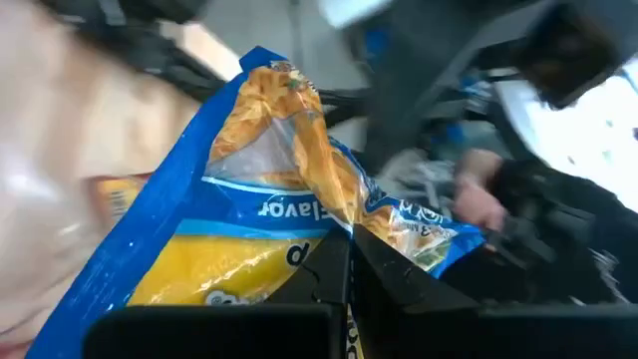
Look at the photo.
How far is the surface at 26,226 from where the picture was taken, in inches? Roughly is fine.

12

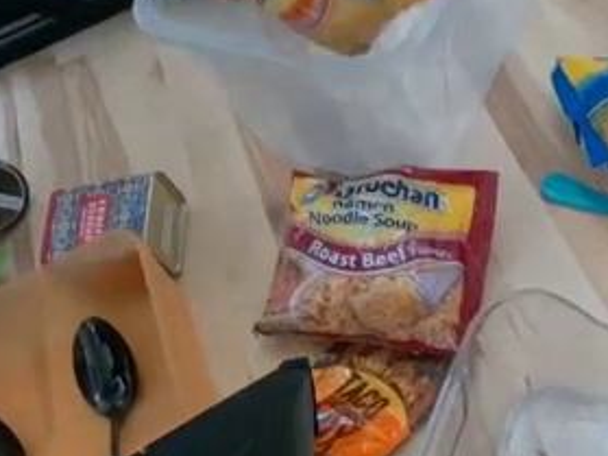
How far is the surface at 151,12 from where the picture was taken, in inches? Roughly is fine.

17

